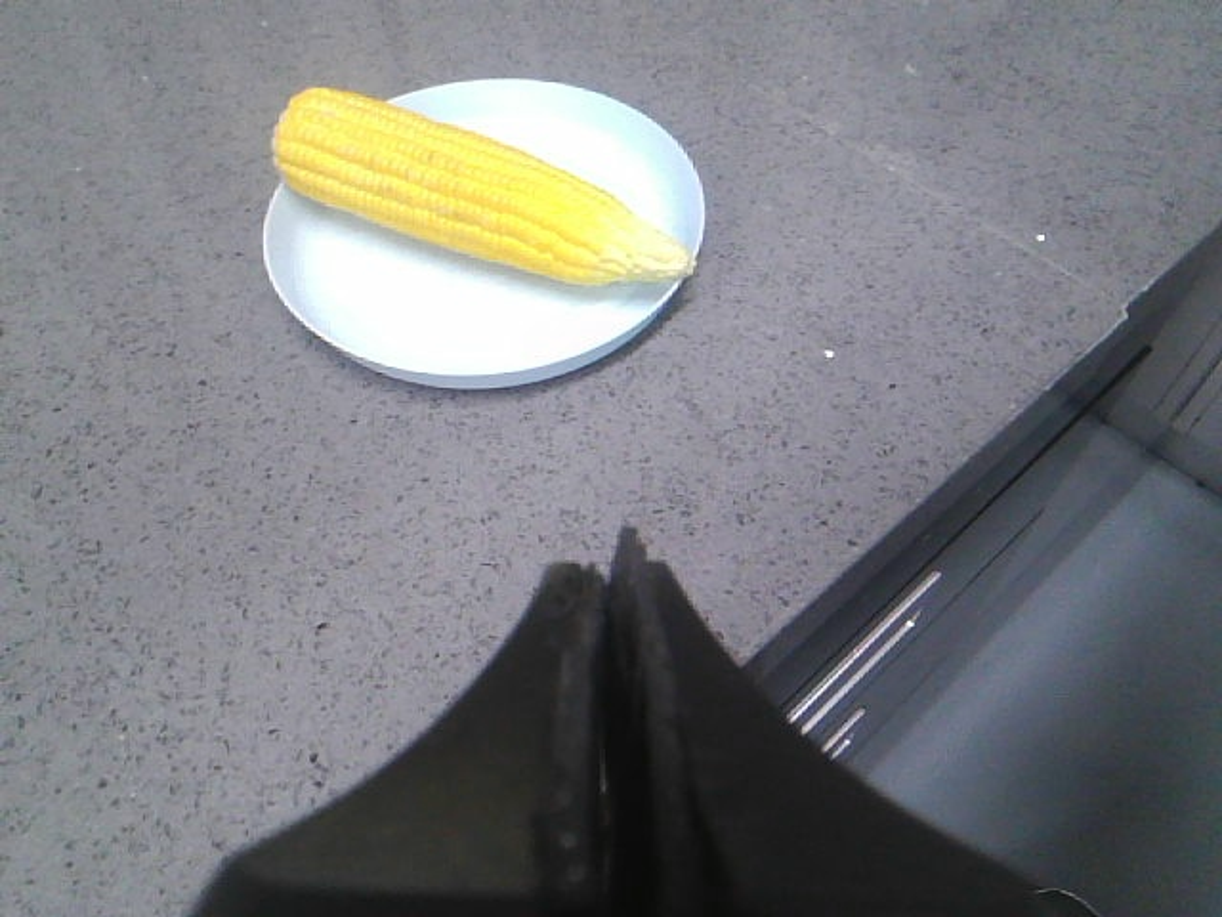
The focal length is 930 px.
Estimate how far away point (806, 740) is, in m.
0.079
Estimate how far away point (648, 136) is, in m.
0.425
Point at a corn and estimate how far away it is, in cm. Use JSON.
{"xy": [440, 182], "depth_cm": 36.2}
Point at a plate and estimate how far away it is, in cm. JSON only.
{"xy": [422, 314], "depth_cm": 37.9}
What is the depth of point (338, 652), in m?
0.296
